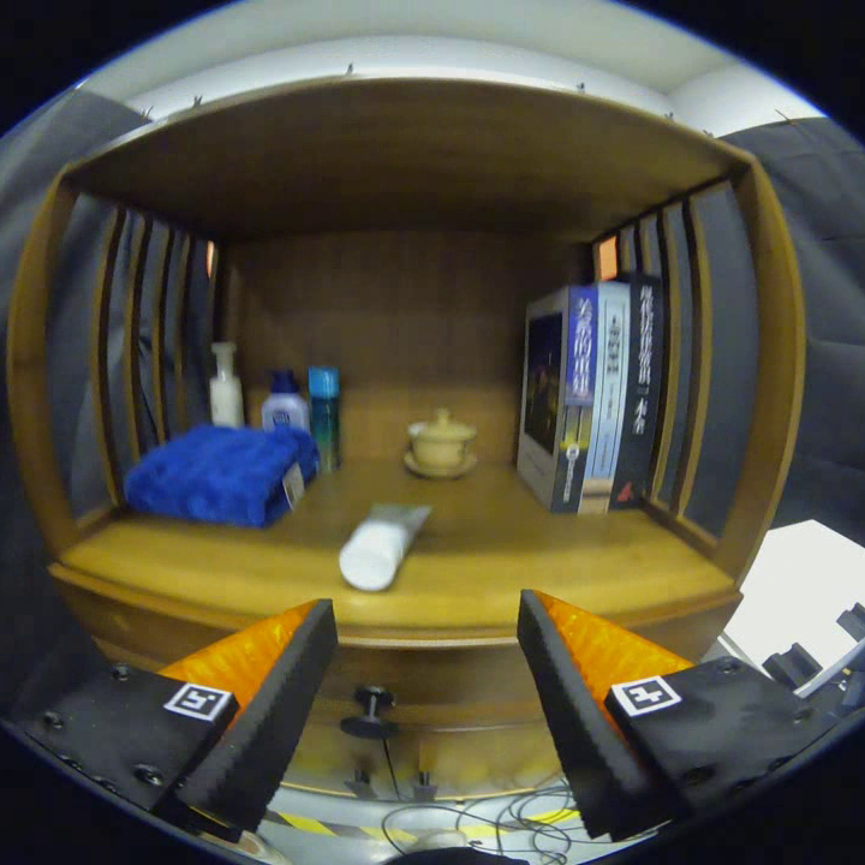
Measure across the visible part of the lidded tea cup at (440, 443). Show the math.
True span ≈ 8.6 cm
Endpoints: (407, 443), (473, 443)
Span in the image = 473 − 407 = 66 px
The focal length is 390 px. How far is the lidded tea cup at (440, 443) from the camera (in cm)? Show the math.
Distance = focal length × true span / span in the image = 390 × 8.6 / 66 = 50.8 cm
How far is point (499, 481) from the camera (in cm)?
50.1
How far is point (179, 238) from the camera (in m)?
0.38
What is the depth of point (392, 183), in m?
0.33
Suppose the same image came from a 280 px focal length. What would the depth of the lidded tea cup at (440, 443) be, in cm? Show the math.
Distance = focal length × true span / span in the image = 280 × 8.6 / 66 = 36.5 cm
